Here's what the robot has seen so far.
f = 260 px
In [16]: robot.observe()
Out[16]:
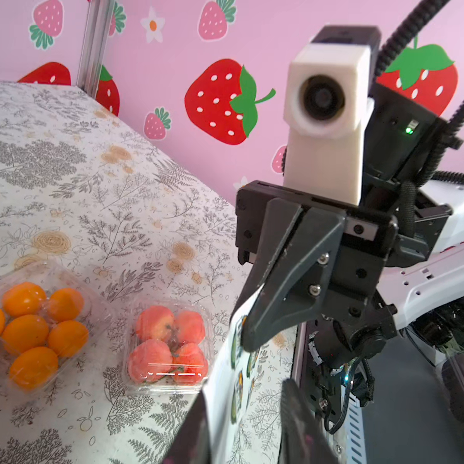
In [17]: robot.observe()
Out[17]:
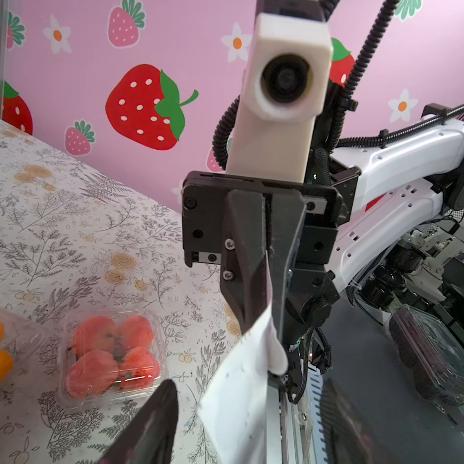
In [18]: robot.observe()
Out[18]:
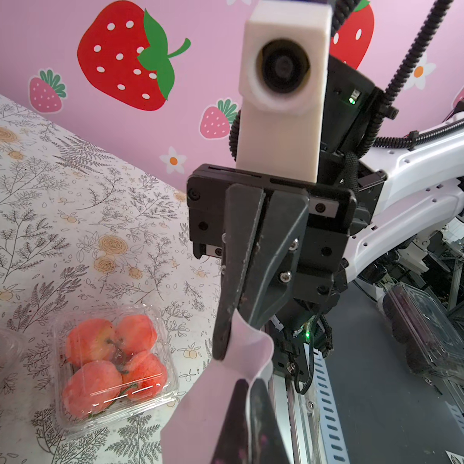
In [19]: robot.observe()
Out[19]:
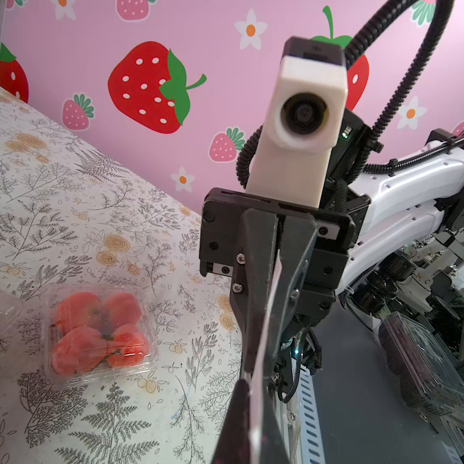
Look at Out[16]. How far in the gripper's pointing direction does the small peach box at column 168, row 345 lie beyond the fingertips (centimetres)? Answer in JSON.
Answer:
{"estimate_cm": 14.0}
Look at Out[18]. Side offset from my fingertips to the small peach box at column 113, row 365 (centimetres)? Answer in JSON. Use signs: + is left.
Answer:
{"left_cm": 12.3}
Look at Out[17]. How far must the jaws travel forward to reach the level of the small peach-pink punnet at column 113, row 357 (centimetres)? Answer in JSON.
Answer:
{"estimate_cm": 12.2}
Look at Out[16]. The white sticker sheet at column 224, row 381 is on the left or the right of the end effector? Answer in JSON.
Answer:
{"estimate": "left"}
